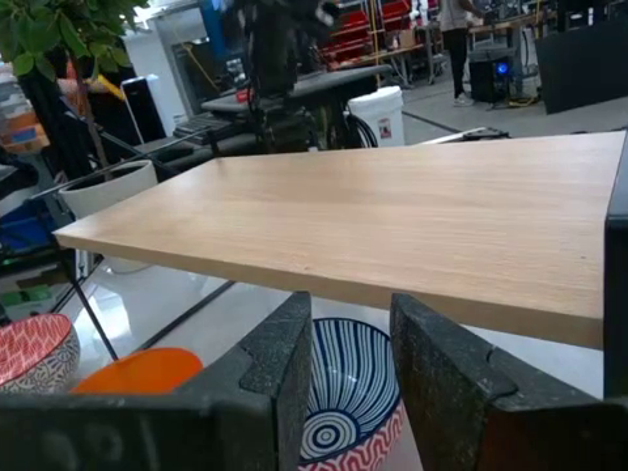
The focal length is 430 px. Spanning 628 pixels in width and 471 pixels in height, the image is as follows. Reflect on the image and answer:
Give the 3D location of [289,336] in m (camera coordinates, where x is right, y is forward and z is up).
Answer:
(-0.004, 0.079, -0.019)

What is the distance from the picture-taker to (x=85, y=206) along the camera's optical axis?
0.574 m

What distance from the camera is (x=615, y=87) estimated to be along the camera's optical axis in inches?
112.26

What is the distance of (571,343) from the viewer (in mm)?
147

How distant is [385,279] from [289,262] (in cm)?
5.5

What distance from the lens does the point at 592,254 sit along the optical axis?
0.169 meters

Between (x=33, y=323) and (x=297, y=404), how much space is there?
443 millimetres

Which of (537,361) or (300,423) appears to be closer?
(300,423)

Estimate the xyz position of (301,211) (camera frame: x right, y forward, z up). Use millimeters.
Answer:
(-8, 281, 16)

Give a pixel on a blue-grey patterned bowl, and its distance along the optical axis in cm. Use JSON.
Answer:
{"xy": [346, 385], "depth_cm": 31.7}

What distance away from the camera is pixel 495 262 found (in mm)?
179

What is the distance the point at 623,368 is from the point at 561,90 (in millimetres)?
3306

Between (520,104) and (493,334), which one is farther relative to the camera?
(520,104)

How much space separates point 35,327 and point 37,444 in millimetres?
461

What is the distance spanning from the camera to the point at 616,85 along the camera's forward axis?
2849mm

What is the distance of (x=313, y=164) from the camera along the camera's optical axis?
37.8 centimetres

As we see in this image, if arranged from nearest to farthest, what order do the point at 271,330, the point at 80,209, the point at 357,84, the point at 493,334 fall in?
1. the point at 271,330
2. the point at 493,334
3. the point at 80,209
4. the point at 357,84

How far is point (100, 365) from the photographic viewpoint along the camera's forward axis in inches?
16.71
